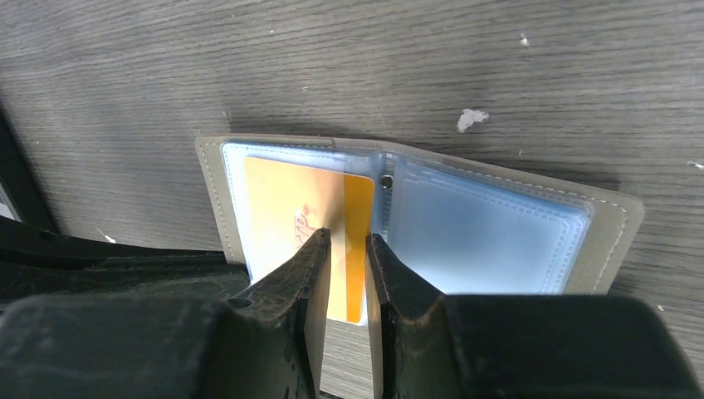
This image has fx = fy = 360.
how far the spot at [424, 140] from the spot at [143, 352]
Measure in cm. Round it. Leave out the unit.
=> 11
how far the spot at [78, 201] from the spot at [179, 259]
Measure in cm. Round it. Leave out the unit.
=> 16
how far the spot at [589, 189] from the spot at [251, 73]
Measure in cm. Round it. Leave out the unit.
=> 13
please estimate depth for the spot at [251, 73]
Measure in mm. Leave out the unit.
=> 147
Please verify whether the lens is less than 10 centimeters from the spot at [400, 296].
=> Yes.
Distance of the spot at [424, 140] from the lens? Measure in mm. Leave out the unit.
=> 129
